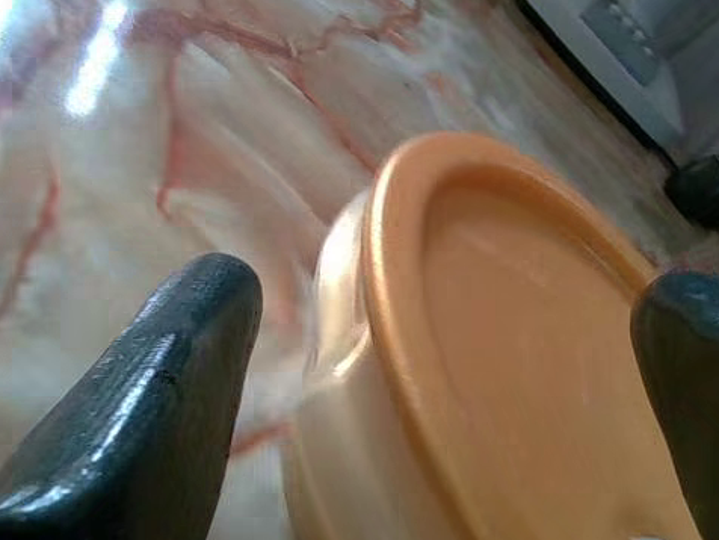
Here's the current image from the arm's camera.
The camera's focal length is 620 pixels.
Q1. Say whether the container at (521, 412) is located less than 20 centimetres from the camera that shot this. True or false?
A1. True.

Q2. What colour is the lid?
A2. Orange

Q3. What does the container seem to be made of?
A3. Plastic

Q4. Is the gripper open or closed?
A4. Open

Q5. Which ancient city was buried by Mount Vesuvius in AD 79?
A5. Pompeii was buried when Mount Vesuvius erupted in AD 79.

Q6. The spot at pixel (629, 14) is how far from the camera?
A6. About 68.1 centimetres.

